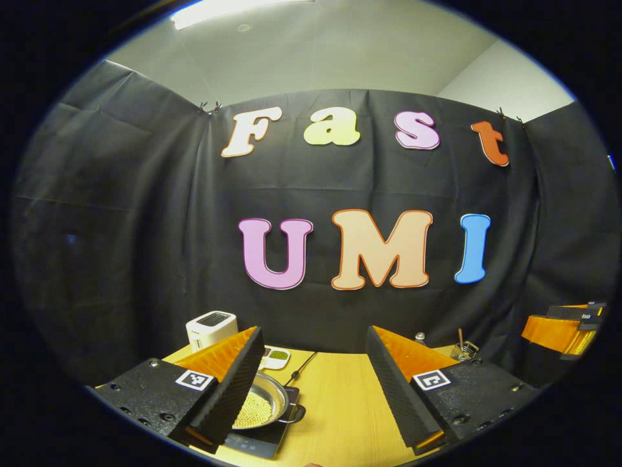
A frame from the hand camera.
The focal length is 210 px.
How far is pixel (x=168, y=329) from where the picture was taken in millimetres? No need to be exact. 706 millimeters
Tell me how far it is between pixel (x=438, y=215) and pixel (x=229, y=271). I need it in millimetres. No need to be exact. 845 millimeters
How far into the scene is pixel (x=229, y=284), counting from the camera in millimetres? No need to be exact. 793 millimeters
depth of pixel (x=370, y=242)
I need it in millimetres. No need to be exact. 655 millimeters
